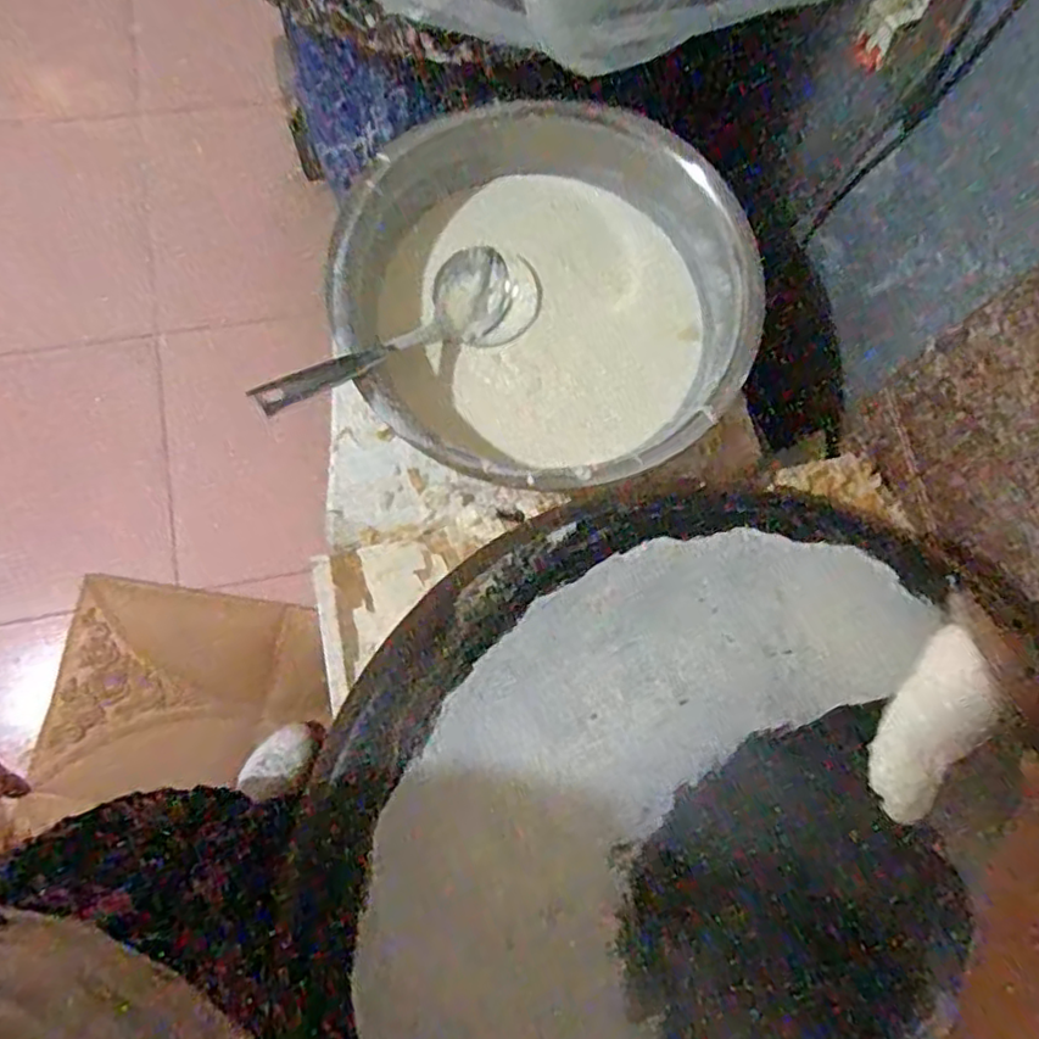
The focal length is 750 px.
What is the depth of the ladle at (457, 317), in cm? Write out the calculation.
Edge pixels: (268, 416), (504, 259)
Actual size: about 26.7 cm
Size in the image = sqrt((504 - 268)^2 + (416 - 259)^2) = 283 px
Depth = focal length * actual size / size in the image = 750 * 26.7 / 283 = 70.8 cm
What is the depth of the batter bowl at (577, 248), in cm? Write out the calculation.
Edge pixels: (326, 295), (766, 295)
Actual size: about 44.6 cm
Size in the image = 766 - 326 = 440 px
Depth = focal length * actual size / size in the image = 750 * 44.6 / 440 = 76.0 cm
